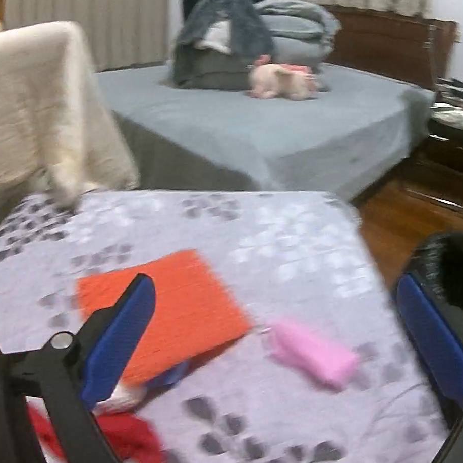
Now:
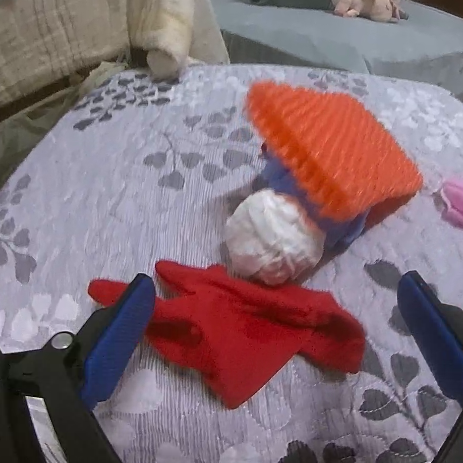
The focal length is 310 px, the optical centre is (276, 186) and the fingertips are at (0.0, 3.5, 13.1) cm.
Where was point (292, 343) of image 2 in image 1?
[122, 453]
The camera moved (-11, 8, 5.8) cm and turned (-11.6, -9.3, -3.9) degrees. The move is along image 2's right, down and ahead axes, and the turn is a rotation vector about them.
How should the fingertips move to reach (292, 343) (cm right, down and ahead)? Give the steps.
Match in image 1: (122, 453)
Lens distortion: too large to triangulate
Depth by eye ≈ 14.6 cm
Right of the camera ≈ 0.8 cm
Down from the camera ≈ 8.1 cm
From the fingertips = (right, down, depth) - fingertips = (0.8, 8.1, 14.6) - (0.0, 3.5, 13.1) = (0.8, 4.6, 1.5) cm
Is that point where the fingertips would close? no
